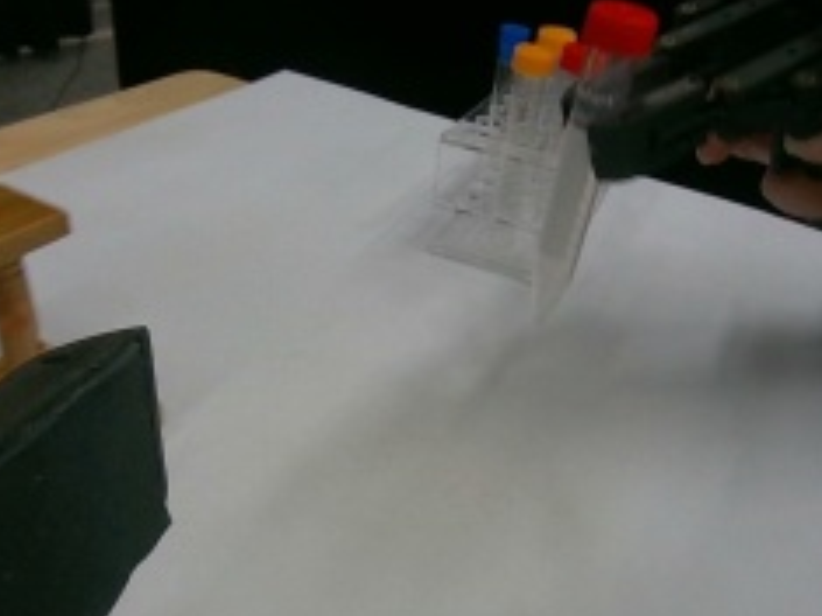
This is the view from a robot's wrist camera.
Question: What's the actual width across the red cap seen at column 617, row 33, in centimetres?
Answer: 2.2

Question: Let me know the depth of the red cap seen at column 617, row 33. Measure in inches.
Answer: 9.7

